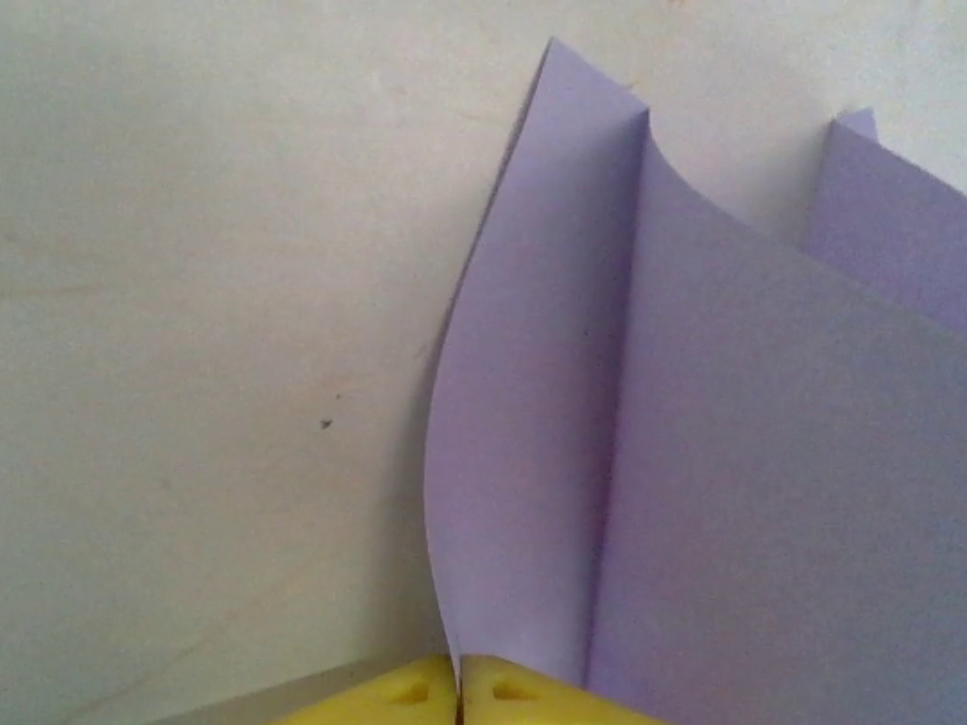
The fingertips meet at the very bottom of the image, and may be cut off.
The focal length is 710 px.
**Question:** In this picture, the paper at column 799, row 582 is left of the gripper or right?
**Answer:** right

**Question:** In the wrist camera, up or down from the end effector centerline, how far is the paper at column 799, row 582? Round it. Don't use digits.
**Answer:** up by two centimetres

